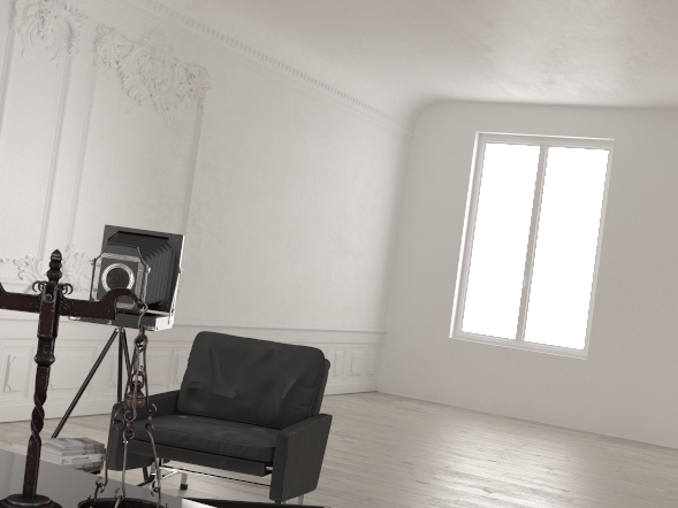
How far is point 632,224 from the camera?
38.8 ft

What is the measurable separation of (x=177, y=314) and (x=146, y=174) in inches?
54.2

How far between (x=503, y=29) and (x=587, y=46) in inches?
33.3

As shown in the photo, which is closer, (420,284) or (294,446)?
(294,446)

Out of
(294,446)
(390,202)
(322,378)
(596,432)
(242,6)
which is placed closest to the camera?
(294,446)

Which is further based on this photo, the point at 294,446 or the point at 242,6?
the point at 242,6

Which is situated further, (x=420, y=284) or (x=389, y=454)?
(x=420, y=284)

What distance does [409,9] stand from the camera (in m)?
8.96

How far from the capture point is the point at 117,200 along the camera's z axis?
835 cm

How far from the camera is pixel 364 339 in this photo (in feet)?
41.4

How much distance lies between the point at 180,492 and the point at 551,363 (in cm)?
700

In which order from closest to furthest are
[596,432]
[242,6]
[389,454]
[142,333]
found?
[142,333]
[389,454]
[242,6]
[596,432]

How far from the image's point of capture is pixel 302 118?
35.4 feet

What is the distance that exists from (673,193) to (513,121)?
7.04ft

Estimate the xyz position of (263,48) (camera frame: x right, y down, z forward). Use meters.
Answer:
(-0.74, -2.01, 9.93)

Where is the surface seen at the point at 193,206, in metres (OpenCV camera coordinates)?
(-1.32, -0.44, 9.27)

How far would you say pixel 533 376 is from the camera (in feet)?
40.1

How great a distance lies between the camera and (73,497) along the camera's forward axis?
2024 mm

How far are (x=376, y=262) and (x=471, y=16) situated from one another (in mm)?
4487

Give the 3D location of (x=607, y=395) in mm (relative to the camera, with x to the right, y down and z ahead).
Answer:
(3103, 1644, 11793)

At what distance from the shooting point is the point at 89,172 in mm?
8018

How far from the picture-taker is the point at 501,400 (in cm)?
1237

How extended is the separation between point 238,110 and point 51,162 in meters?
2.51
